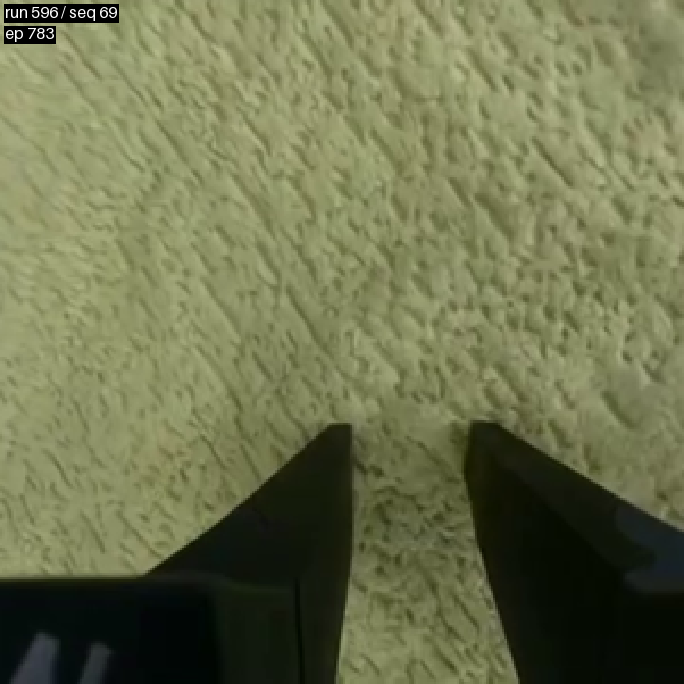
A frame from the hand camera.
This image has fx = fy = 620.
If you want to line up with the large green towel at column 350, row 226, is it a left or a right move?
left
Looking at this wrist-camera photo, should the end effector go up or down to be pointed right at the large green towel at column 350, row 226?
up
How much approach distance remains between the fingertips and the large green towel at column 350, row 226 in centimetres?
1.0
